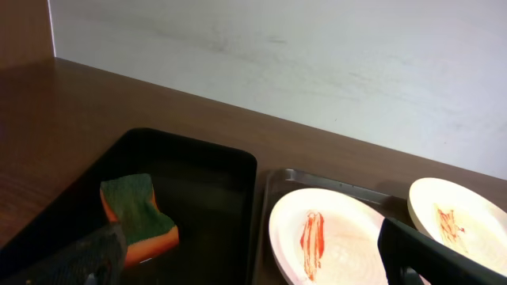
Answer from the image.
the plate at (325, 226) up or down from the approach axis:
Down
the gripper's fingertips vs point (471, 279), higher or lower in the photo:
Higher
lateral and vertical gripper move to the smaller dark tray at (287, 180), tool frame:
Right 0.05 m, down 0.16 m
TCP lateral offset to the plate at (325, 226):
Right 0.10 m
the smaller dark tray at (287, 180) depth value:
0.41 m
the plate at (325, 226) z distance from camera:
0.35 m
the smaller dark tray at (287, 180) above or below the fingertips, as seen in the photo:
Above
